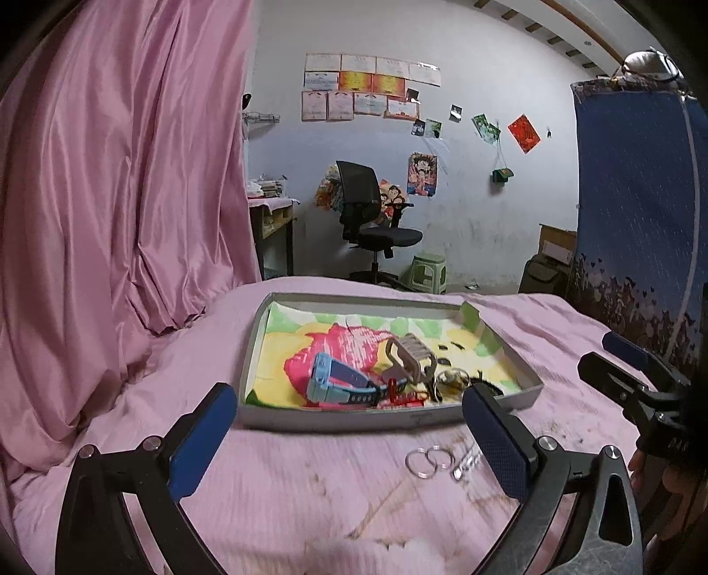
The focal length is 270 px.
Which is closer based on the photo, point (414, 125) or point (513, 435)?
point (513, 435)

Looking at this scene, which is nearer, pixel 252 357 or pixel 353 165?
pixel 252 357

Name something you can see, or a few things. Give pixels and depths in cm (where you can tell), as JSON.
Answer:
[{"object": "blue watch", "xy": [341, 384]}, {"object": "shallow grey box", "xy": [336, 418], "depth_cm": 21.9}, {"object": "pink curtain", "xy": [111, 177]}, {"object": "beige clip", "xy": [409, 356], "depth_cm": 28.1}, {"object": "blue patterned cloth", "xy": [637, 212]}]

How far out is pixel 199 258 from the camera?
0.804 metres

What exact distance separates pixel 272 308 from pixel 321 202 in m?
1.829

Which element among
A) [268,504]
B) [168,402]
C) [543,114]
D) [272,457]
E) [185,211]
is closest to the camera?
[268,504]

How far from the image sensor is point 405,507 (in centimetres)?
15.7

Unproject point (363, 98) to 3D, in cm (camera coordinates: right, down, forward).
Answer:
(11.0, -168.6, 171.2)

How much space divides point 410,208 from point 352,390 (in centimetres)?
211.3

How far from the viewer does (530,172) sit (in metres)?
1.978

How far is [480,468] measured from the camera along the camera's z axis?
0.647 feet

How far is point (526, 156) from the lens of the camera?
1.916 metres

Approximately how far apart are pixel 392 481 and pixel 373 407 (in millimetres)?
87

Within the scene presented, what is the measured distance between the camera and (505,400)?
25.1 centimetres

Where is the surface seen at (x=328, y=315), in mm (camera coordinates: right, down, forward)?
(-35, 12, 442)

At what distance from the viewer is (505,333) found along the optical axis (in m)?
0.445

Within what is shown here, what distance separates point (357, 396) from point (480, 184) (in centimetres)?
242.5

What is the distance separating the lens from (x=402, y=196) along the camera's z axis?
2.058 m
